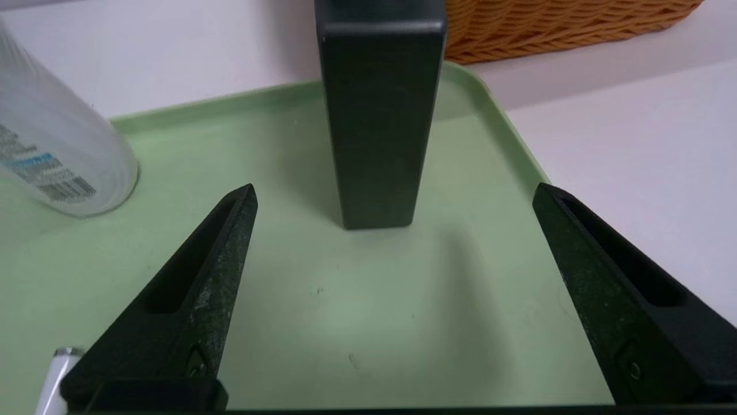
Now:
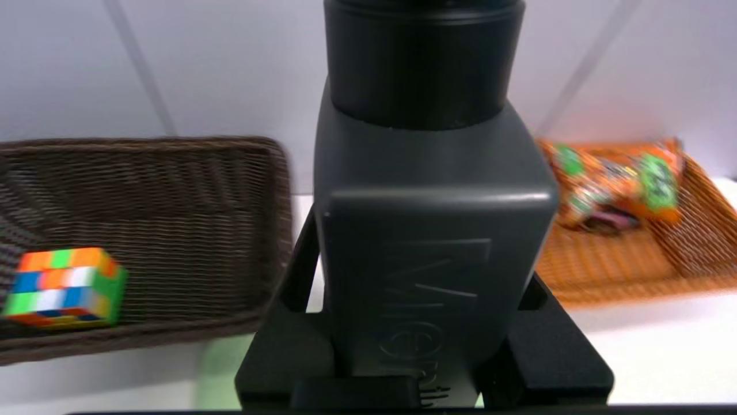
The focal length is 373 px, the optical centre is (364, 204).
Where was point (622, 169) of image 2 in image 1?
out of view
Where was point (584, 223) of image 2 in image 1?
out of view
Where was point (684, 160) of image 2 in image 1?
out of view
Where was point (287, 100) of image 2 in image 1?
out of view
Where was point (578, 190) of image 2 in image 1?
out of view
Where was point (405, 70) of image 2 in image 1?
moved
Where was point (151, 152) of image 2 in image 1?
out of view
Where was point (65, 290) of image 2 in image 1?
out of view
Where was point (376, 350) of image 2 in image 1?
on the gripper
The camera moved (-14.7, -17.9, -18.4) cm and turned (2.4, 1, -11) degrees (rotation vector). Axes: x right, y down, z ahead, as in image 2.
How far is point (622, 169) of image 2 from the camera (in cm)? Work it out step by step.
Match in image 1: out of view, so can't triangulate
Depth by eye ≈ 41.4 cm
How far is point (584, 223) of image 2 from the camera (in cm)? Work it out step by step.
Match in image 1: out of view, so can't triangulate
Depth by eye ≈ 48.0 cm
